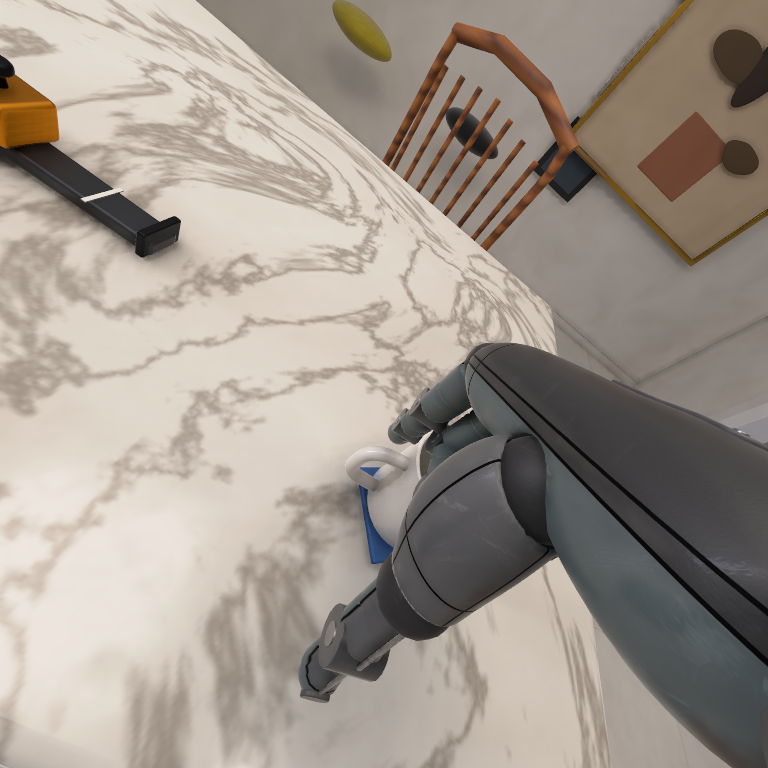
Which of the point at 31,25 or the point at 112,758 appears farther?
the point at 31,25

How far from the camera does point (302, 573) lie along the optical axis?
24.9 centimetres

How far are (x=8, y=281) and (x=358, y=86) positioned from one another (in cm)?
301.2

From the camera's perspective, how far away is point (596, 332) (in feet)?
10.185

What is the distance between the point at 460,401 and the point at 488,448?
2.82 inches

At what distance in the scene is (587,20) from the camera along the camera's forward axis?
1.976m

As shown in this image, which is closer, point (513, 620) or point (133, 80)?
point (513, 620)

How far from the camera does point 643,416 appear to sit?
0.070m

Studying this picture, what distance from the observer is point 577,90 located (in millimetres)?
2166

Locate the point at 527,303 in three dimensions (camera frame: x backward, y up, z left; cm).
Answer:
(-81.2, 18.8, -33.5)

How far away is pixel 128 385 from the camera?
25.3cm

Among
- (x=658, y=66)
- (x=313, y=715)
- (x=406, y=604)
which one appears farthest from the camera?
(x=658, y=66)

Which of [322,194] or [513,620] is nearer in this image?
[513,620]

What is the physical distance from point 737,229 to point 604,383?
3.368m

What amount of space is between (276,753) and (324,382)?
0.262m

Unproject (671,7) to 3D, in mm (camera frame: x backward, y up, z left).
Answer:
(-1865, 2020, -1542)

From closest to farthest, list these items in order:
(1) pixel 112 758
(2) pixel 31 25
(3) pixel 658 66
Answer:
(1) pixel 112 758 < (2) pixel 31 25 < (3) pixel 658 66

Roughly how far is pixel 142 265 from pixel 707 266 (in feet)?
11.532

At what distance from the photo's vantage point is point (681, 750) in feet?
4.321

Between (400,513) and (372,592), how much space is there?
0.485ft

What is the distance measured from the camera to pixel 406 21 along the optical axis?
86.08 inches

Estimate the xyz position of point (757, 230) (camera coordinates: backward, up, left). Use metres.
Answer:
(-2.348, 1.037, -2.523)

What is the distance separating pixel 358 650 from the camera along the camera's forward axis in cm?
11.8
